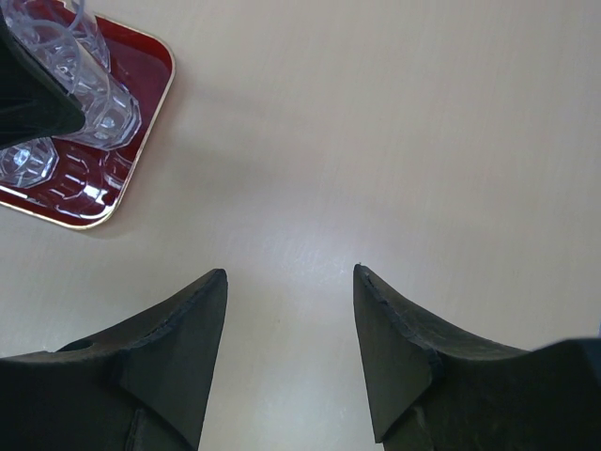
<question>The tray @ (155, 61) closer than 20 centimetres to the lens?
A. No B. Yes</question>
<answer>A</answer>
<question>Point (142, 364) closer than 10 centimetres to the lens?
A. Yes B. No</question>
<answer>A</answer>
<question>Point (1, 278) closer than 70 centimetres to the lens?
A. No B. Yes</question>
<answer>B</answer>
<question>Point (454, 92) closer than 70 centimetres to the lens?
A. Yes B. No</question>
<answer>A</answer>
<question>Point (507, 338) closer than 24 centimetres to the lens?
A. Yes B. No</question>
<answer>B</answer>
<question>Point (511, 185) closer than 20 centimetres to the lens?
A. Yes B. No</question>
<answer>B</answer>
